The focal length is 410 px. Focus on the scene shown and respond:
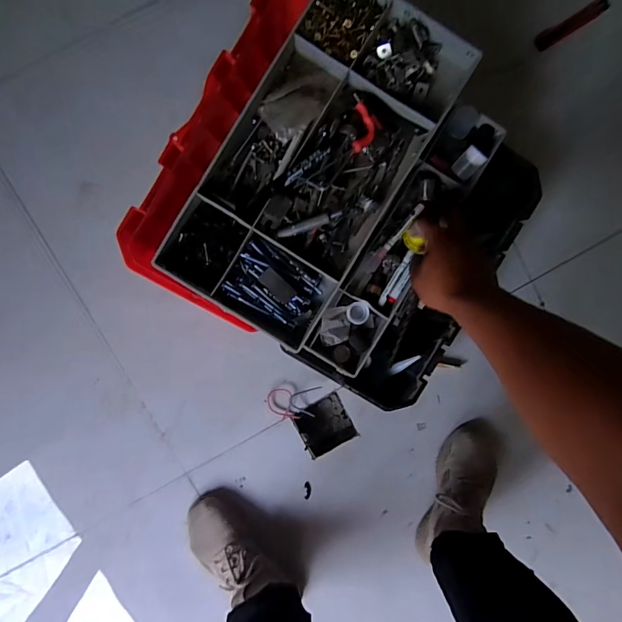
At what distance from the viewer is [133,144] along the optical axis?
0.775m

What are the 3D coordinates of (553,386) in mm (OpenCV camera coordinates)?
(193, 60, 326)

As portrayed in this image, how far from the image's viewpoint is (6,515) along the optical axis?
0.778 metres

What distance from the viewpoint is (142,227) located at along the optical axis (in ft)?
1.918

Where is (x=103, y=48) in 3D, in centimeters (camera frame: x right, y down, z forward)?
(-37.3, -47.2, 73.6)

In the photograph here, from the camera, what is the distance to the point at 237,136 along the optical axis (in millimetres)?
499

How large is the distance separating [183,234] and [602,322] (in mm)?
787

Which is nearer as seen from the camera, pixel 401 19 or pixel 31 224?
pixel 401 19

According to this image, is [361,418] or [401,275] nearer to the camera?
[401,275]

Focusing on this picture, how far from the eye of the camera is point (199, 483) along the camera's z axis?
795 mm

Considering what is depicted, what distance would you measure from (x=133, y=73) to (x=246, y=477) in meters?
0.798

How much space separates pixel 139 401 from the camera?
2.552 ft

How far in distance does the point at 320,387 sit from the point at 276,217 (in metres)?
0.423

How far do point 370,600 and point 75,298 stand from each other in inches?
33.85

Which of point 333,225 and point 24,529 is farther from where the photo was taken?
point 24,529

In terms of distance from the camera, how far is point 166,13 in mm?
730

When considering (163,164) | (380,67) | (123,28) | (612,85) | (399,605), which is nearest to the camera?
(380,67)

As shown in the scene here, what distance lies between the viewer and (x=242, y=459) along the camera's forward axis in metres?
0.815

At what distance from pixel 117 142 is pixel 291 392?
575 millimetres

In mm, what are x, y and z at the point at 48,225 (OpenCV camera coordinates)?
(-480, -156, 748)

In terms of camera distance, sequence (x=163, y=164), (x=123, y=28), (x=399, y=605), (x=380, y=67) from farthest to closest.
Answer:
(x=399, y=605), (x=123, y=28), (x=163, y=164), (x=380, y=67)

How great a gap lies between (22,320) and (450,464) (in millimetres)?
870

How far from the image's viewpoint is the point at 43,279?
760 millimetres
